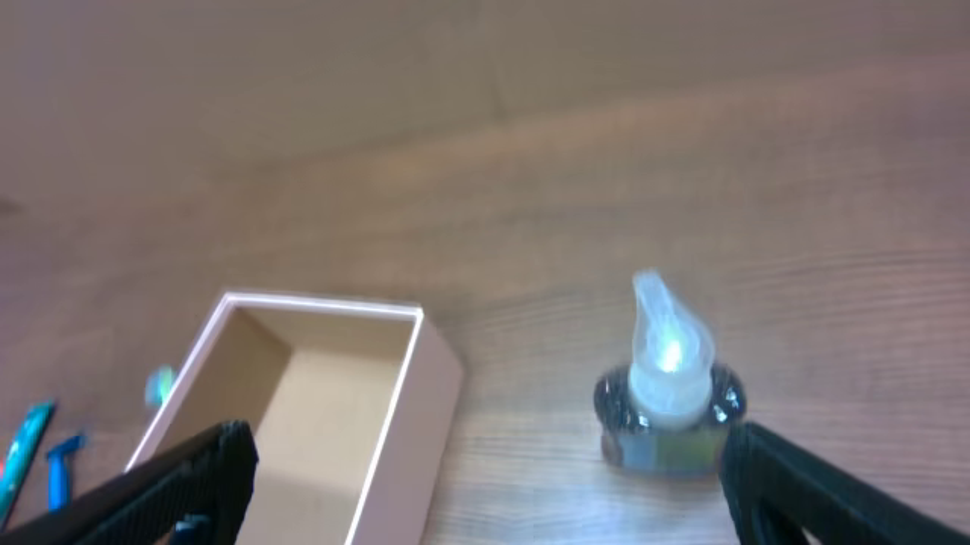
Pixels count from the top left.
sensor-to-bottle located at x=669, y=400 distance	247 millimeters
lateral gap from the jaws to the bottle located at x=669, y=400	right by 94 millimeters
